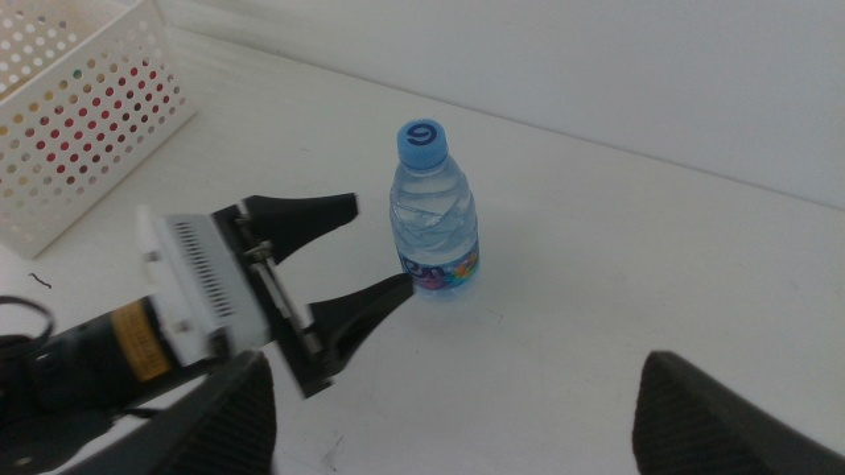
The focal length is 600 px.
<question>Does the TCP fall short of the bottle seen at 432,203 after 50 centimeters along its heading?</question>
<answer>nope</answer>
<question>Is the pointing axis of your fingers within 2 centimeters of the bottle seen at 432,203?</question>
<answer>nope</answer>
